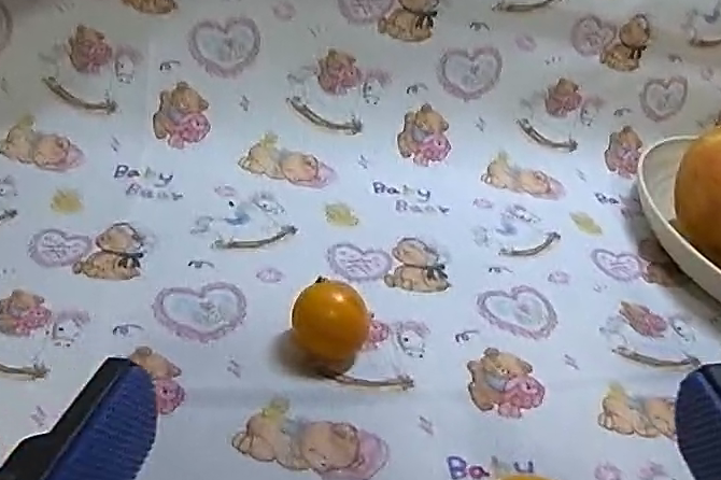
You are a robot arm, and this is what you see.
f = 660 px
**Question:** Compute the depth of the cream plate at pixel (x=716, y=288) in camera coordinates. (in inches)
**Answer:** Around 11.4in.

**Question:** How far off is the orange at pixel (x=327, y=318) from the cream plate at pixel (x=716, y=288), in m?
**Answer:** Around 0.186m.

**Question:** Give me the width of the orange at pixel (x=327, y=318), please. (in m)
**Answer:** Around 0.029m.

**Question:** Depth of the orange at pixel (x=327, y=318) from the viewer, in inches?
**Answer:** Around 8.8in.

